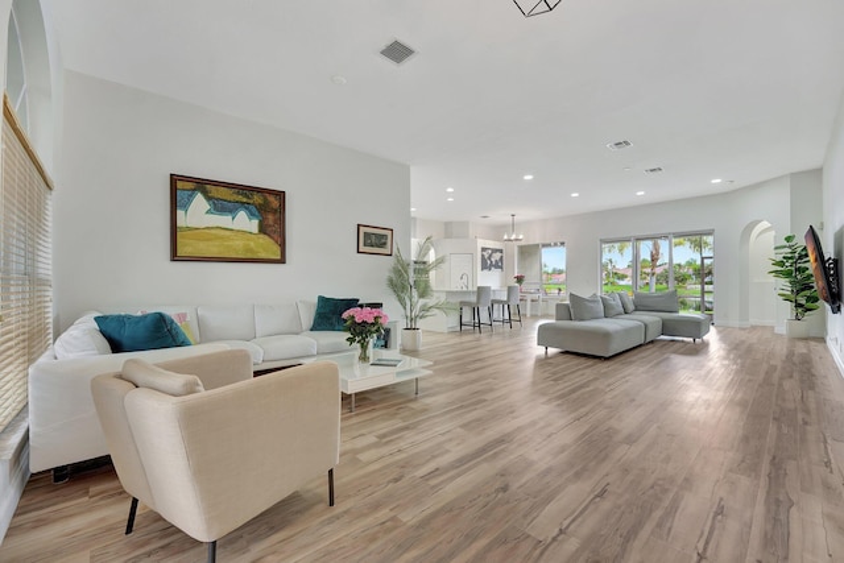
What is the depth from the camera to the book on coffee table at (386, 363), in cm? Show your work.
Opposite edges: (371, 362), (401, 363)
Real span across the line of sight ≈ 28.2 cm
Span in the image = sqrt((401 - 371)^2 + (363 - 362)^2) = 30 px
Focal length ≈ 370 px
Distance = focal length * real span / span in the image = 370 * 28.2 / 30 = 347.8 cm
